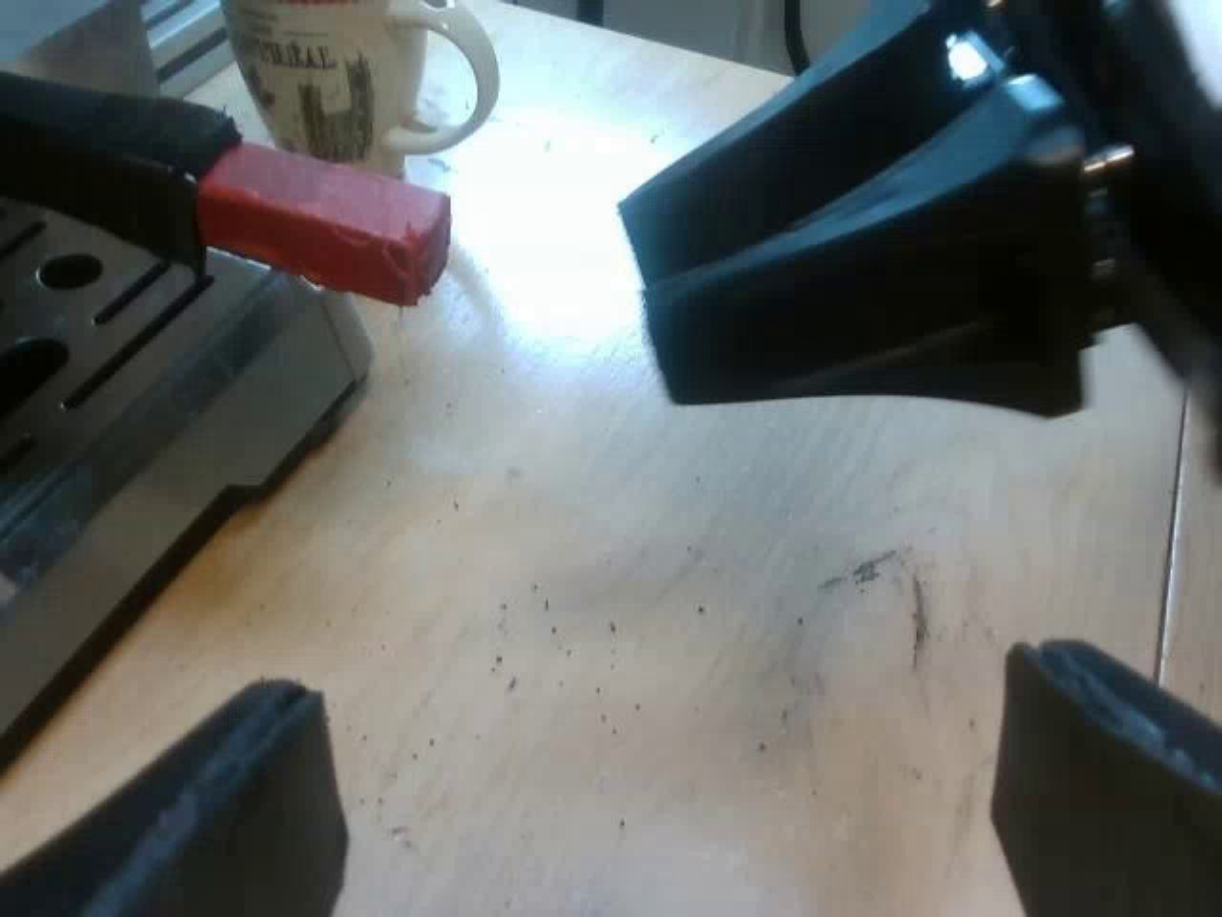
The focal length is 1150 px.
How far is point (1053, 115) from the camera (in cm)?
17.6
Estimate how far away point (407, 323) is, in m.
0.44
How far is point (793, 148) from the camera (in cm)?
22.8
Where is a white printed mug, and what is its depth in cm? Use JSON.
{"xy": [352, 77], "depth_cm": 43.5}
